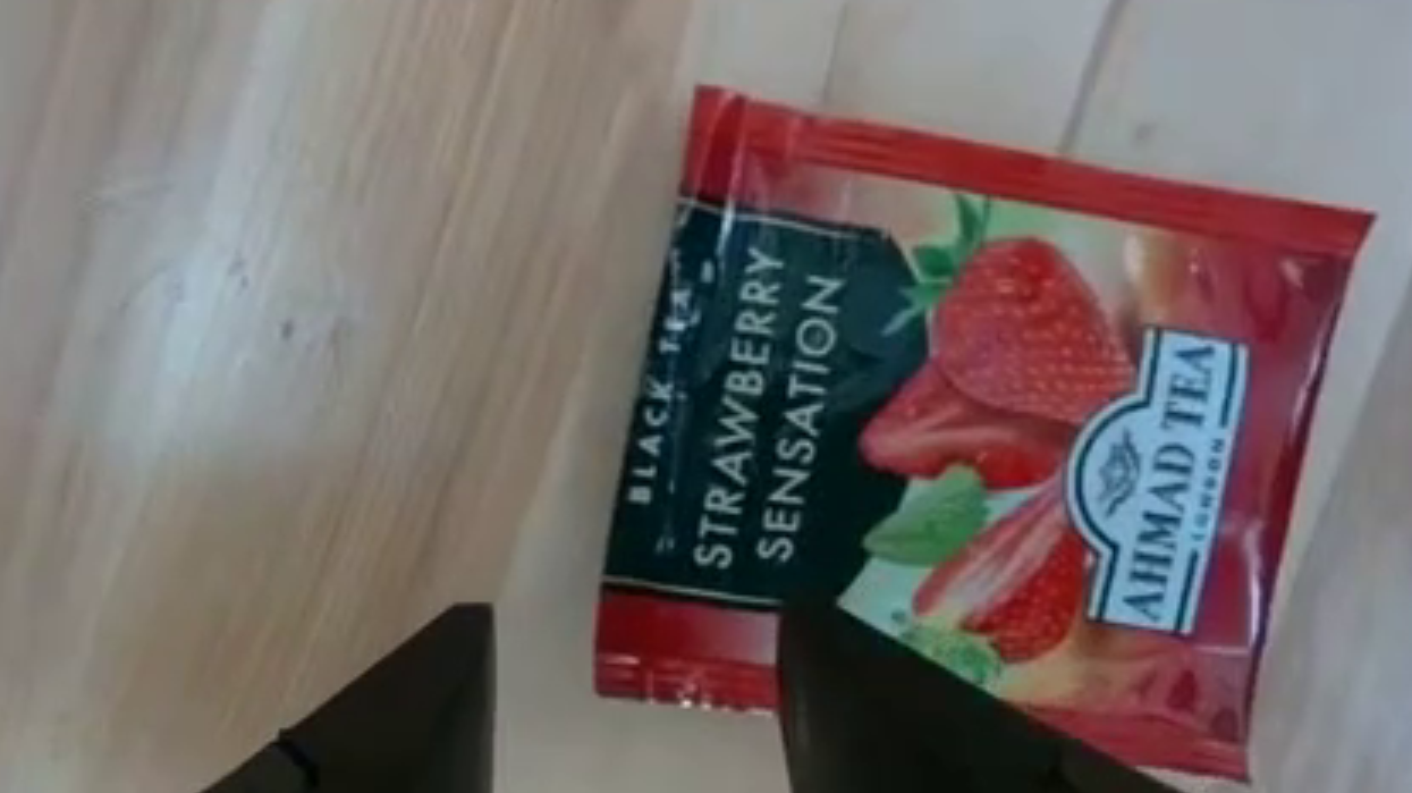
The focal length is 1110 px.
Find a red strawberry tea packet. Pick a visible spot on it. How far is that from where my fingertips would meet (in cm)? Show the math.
Where the fingertips would meet: pixel (646, 655), depth ≈ 11.0 cm
Red strawberry tea packet: pixel (988, 352), depth ≈ 12.0 cm
Forward = object depth - fingertip depth = 12.0 - 11.0 = 1.0 cm
Right of the fingertips ≈ 3.8 cm
Down from the fingertips ≈ -3.1 cm
Total distance = sqrt(forward^2 + right^2 + down^2) = sqrt(1.0^2 + 3.8^2 + (-3.1)^2) = 5.0 cm
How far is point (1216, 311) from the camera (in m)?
0.120
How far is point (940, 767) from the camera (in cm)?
7.1
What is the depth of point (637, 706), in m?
0.127
